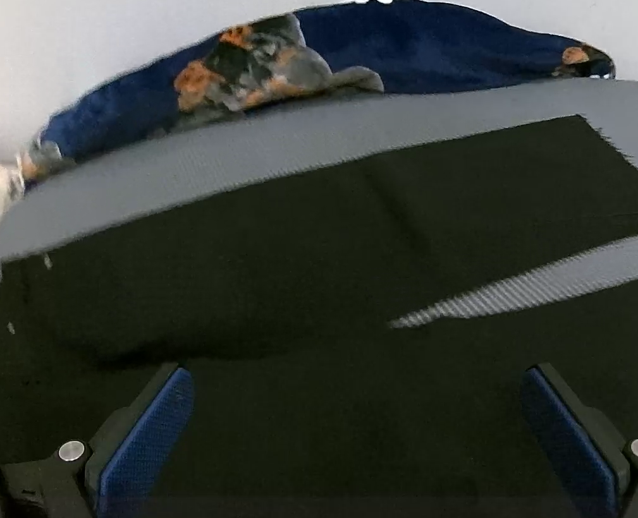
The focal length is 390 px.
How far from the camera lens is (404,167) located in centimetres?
37.3

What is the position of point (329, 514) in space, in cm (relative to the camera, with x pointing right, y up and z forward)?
(0.3, -14.4, 18.6)

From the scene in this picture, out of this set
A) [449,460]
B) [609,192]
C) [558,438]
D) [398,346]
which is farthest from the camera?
[609,192]

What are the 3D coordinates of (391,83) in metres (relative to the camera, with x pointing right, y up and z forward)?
(0.091, 0.230, 0.470)

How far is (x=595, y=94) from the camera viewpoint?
41.1cm

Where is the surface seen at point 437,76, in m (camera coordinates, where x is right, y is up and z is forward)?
(0.150, 0.238, 0.451)

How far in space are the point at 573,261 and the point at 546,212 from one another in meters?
0.056

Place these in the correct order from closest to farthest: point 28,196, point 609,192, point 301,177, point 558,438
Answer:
1. point 558,438
2. point 609,192
3. point 301,177
4. point 28,196

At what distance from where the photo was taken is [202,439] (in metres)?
0.236

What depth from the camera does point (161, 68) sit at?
0.492 metres

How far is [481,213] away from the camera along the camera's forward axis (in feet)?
1.023

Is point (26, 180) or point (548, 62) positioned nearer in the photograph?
point (548, 62)

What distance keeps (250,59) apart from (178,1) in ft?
0.597

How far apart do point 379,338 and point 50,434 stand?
0.290 metres

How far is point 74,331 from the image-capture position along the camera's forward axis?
0.308 metres

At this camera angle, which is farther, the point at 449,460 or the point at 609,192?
the point at 609,192

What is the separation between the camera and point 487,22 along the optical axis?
445 mm

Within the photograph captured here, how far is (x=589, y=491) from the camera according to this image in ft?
0.195

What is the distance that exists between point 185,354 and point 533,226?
29.8 centimetres

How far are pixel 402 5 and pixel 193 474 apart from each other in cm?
56.9

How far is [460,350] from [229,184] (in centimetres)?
30.1

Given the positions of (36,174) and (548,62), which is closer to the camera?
(548,62)

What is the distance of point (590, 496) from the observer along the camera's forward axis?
5.9 cm
